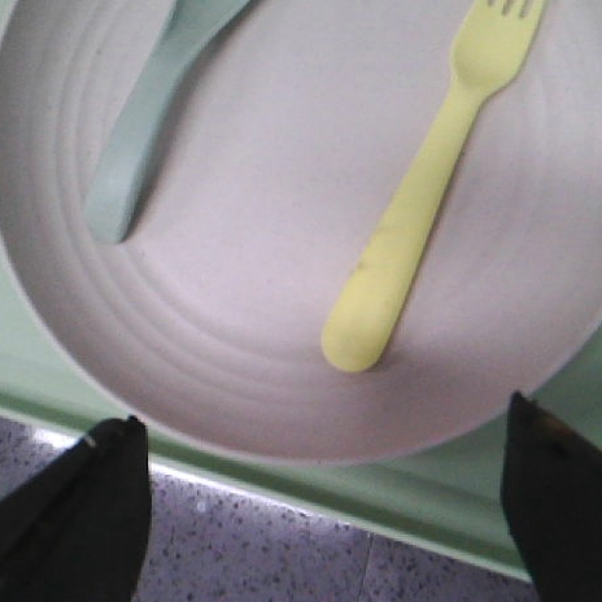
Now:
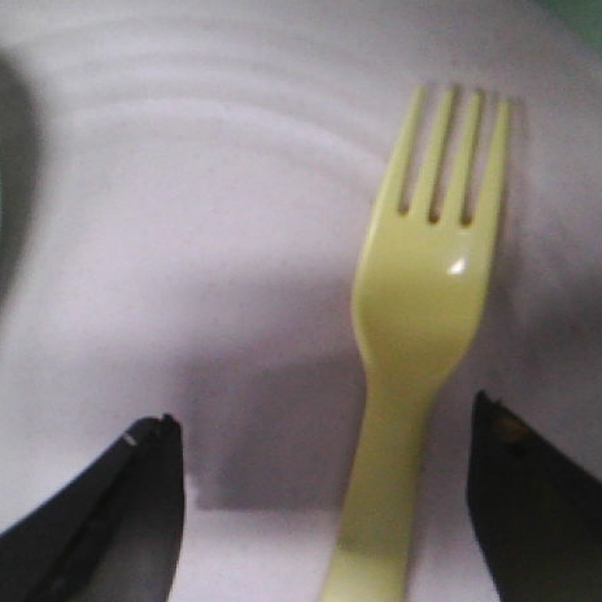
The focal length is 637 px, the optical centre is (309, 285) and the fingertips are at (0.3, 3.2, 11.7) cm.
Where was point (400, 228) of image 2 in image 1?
[485, 13]
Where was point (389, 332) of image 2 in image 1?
[468, 64]
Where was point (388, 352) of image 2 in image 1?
[464, 74]
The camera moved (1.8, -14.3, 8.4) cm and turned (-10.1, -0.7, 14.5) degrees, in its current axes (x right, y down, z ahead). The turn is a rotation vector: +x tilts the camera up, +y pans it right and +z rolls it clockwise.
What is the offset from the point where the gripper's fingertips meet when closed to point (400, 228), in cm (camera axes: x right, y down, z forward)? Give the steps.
Same point in image 1: (485, 13)
Lens distortion: small
Corrected for the turn = (485, 13) rotated by (10.1, 0.7, -14.5) degrees = (415, -174)
Parallax in y = -174 - 228 = -402 px
Pixels from centre = -174 - 285 = -459 px
Depth = (focal length * move down - pixels from centre * move ahead) / parallax = (637 * (-14.3) - (-459) * 8.4) / (-402) = (-9109.1 - (-3855.6)) / (-402) = -5253.5 / (-402) = 13.1 cm
Right of the camera = (x - centre x) * depth / focal length = (400 - 309) * 13.1 / 637 = 1.9 cm
Down from the camera = (y - centre y) * depth / focal length = (228 - 285) * 13.1 / 637 = -1.2 cm
Offset = (right, down, depth) - fingertips = (1.9, -1.2, 13.1) - (0.3, 3.2, 11.7) = (1.6, -4.4, 1.4) cm
Would the fingertips close on that exact spot? no
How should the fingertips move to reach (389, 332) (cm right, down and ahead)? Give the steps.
Same point in image 1: (468, 64)
Lens distortion: small
Corrected for the turn = (468, 64) rotated by (10.1, 0.7, -14.5) degrees = (410, -110)
Parallax in y = -110 - 332 = -442 px
Pixels from centre = -110 - 285 = -395 px
Depth = (focal length * move down - pixels from centre * move ahead) / parallax = (637 * (-14.3) - (-395) * 8.4) / (-442) = (-9109.1 - (-3318)) / (-442) = -5791.1 / (-442) = 13.1 cm
Right of the camera = (x - centre x) * depth / focal length = (389 - 309) * 13.1 / 637 = 1.6 cm
Down from the camera = (y - centre y) * depth / focal length = (332 - 285) * 13.1 / 637 = 1.0 cm
Offset = (right, down, depth) - fingertips = (1.6, 1.0, 13.1) - (0.3, 3.2, 11.7) = (1.3, -2.2, 1.4) cm
Would the fingertips close on that exact spot? no
